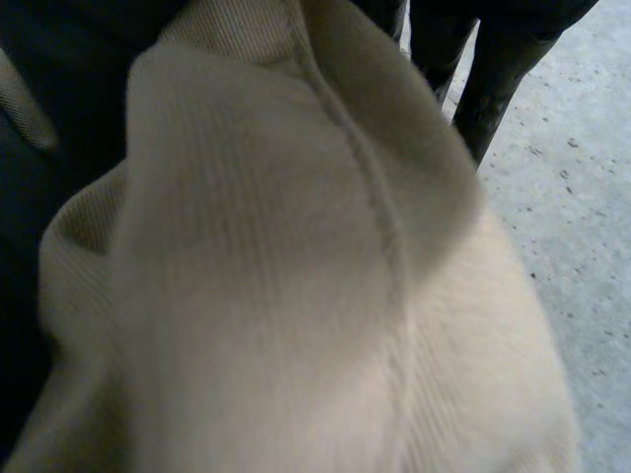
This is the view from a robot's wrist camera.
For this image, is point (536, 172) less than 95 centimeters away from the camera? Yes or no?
Yes
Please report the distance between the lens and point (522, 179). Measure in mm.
548 millimeters
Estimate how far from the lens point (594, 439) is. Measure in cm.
42.1 centimeters
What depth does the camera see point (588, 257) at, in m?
0.498 meters
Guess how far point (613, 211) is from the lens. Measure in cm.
51.9 centimeters
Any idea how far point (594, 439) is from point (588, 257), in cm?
21.5 centimeters
